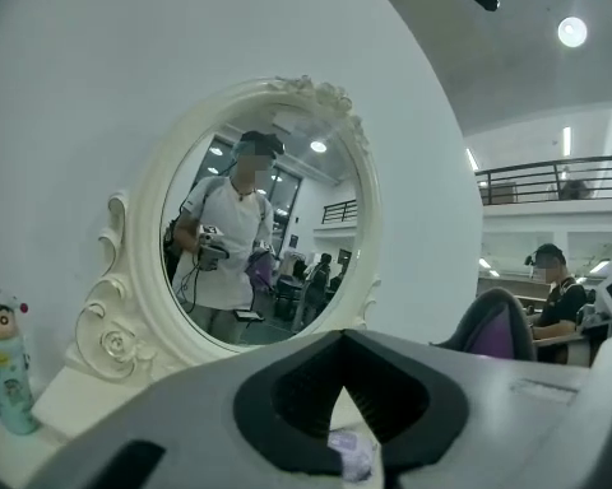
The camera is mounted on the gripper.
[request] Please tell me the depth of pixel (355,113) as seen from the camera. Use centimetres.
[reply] Approximately 43cm.
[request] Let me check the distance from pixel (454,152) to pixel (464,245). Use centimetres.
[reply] About 60cm.
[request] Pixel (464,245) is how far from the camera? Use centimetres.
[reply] The depth is 97cm.
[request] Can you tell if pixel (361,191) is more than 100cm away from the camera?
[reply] No
